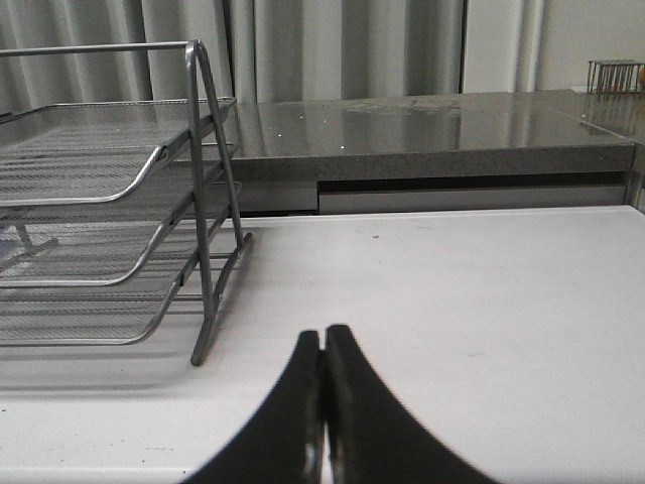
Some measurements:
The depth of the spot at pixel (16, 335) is 484 millimetres.
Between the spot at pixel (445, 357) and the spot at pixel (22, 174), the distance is 425 millimetres.
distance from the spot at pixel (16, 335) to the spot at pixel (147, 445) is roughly 217 millimetres
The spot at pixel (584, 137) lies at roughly 744 millimetres from the camera.
